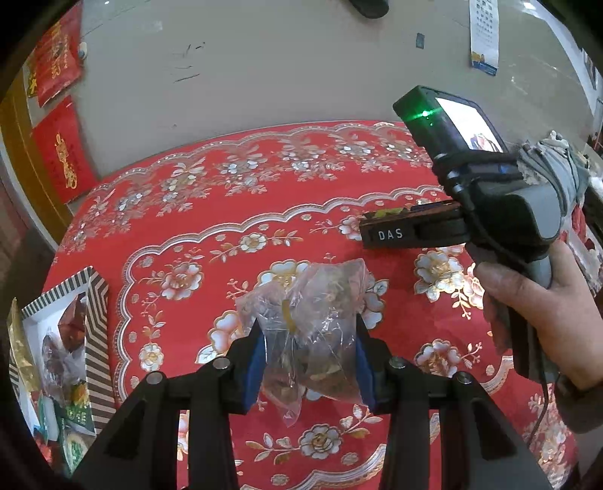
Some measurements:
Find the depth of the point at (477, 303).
19.2 cm

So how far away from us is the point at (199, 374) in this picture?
6.9 cm

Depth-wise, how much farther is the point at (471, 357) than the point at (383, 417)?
2.3 cm

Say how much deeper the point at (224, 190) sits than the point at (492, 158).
21.3 cm

